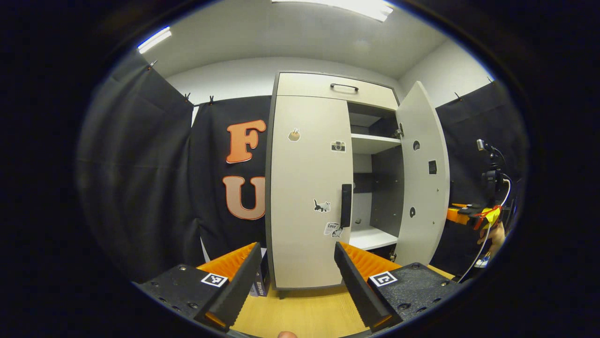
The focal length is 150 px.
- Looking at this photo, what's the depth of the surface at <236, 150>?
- The camera is 36.5 inches from the surface at <236, 150>.
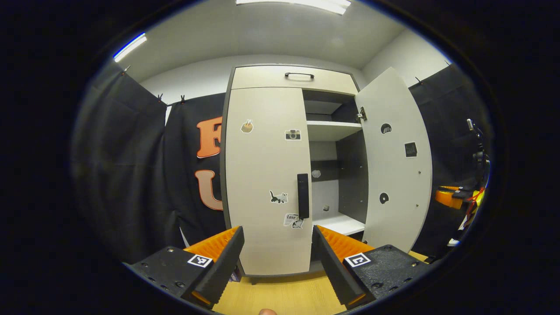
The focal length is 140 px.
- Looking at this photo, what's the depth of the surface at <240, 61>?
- The camera is 53.8 inches from the surface at <240, 61>.
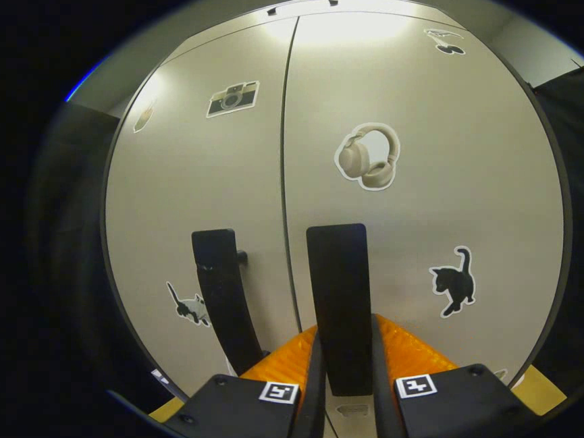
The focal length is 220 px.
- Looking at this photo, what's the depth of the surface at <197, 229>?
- The camera is 6.6 inches from the surface at <197, 229>.
